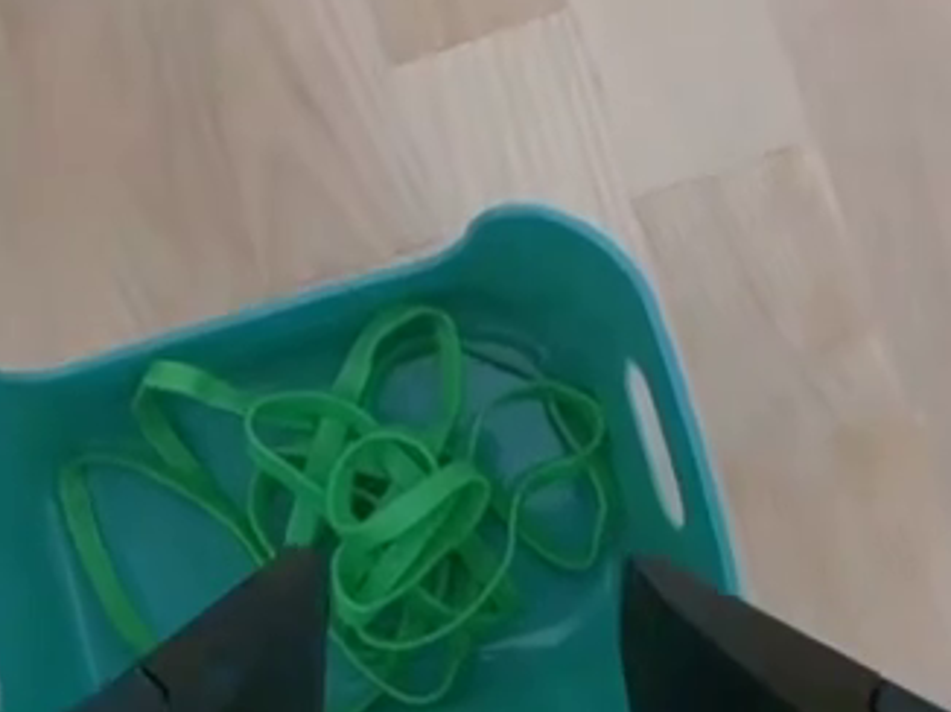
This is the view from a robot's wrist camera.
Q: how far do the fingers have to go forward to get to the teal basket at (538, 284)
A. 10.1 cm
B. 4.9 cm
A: A.
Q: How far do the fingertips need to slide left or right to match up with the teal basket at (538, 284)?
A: right 1.9 cm
